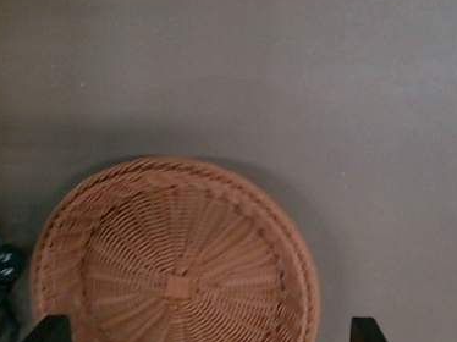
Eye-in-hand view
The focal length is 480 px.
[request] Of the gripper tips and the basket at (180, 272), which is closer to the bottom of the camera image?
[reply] The gripper tips are closer to the bottom edge than the basket at (180, 272).
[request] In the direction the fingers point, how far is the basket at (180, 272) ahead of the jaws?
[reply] Roughly 33 centimetres.
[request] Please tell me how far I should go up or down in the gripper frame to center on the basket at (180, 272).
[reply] The gripper should go 11 centimetres down.
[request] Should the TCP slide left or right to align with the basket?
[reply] Left, as far as I can tell.
